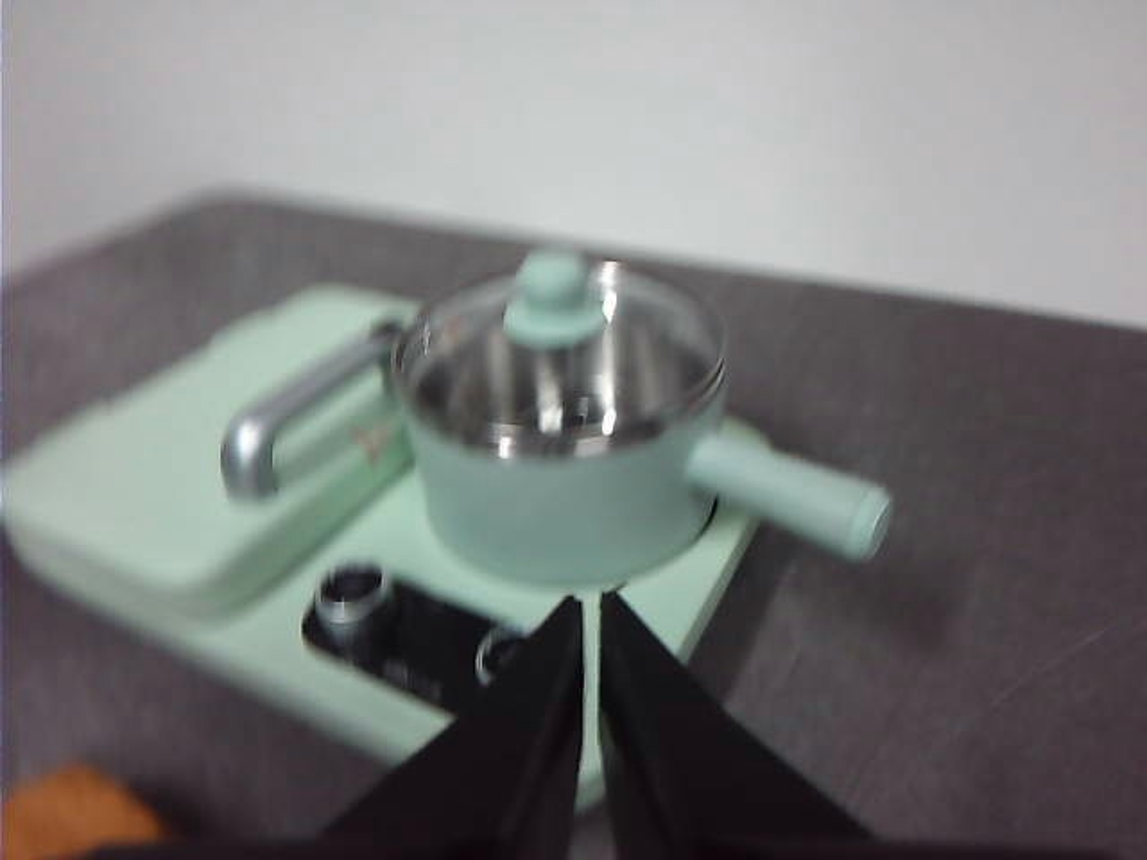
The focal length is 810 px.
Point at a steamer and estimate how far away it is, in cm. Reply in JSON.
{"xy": [565, 486], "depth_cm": 33.5}
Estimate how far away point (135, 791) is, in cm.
36.2
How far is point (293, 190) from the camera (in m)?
0.980
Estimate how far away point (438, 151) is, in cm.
86.2
